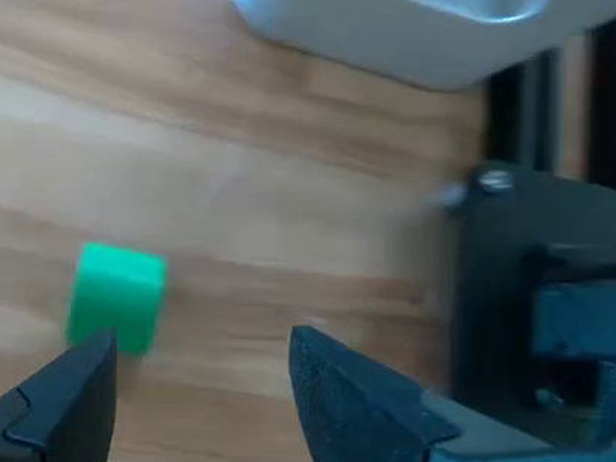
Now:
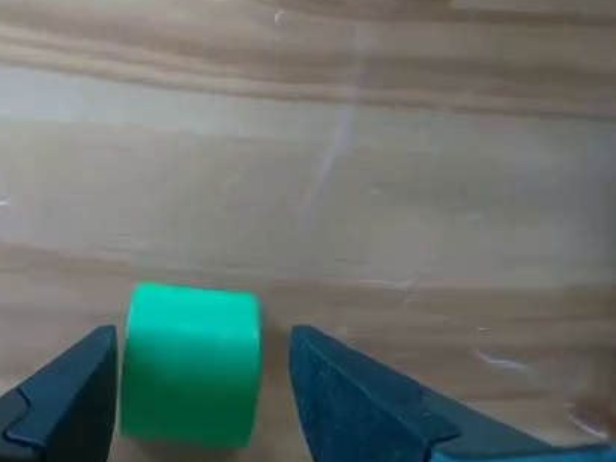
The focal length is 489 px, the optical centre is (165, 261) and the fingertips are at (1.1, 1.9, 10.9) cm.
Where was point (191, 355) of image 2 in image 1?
[119, 287]
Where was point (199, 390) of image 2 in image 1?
[121, 310]
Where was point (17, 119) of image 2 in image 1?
[7, 117]
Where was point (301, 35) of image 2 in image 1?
[213, 92]
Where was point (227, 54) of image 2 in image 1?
[162, 96]
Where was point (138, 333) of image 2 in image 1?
[84, 275]
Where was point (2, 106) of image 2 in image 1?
out of view
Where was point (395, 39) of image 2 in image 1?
[275, 106]
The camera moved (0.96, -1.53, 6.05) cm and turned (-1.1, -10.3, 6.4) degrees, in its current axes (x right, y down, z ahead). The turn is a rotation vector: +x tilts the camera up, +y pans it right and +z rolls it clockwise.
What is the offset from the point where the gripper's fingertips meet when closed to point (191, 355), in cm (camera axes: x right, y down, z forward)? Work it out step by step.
In image 1: (119, 287)
Lens distortion: small
Without the rotation = (119, 287) rotated by (1.1, 10.3, -6.4) degrees = (210, 278)
Disparity in y = 278 − 355 = -77 px
Pixels from centre = 278 − 261 = 17 px
Depth = (focal length × move down − pixels from centre × move ahead) ÷ disparity = (489 × (-1.53) − 17 × 6.05) ÷ (-77) = (-748.17 − 102.85) ÷ (-77) = -851.02 ÷ (-77) = 11.1 cm
Right of the camera = (x − centre x) × depth ÷ focal length = (191 − 165) × 11.1 ÷ 489 = 0.6 cm
Down from the camera = (y − centre y) × depth ÷ focal length = (355 − 261) × 11.1 ÷ 489 = 2.1 cm
Offset = (right, down, depth) − fingertips = (0.6, 2.1, 11.1) − (1.1, 1.9, 10.9) = (-0.5, 0.2, 0.2) cm
Between the fingers? yes
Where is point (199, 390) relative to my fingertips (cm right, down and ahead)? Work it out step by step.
In image 1: (121, 310)
Lens distortion: small
Without the rotation = (121, 310) rotated by (1.1, 10.3, -6.4) degrees = (214, 300)
Disparity in y = 300 − 390 = -90 px
Pixels from centre = 300 − 261 = 39 px
Depth = (focal length × move down − pixels from centre × move ahead) ÷ disparity = (489 × (-1.53) − 39 × 6.05) ÷ (-90) = (-748.17 − 235.95) ÷ (-90) = -984.12 ÷ (-90) = 10.9 cm
Right of the camera = (x − centre x) × depth ÷ focal length = (199 − 165) × 10.9 ÷ 489 = 0.8 cm
Down from the camera = (y − centre y) × depth ÷ focal length = (390 − 261) × 10.9 ÷ 489 = 2.9 cm
Offset = (right, down, depth) − fingertips = (0.8, 2.9, 10.9) − (1.1, 1.9, 10.9) = (-0.3, 1.0, 0.0) cm
Between the fingers? yes
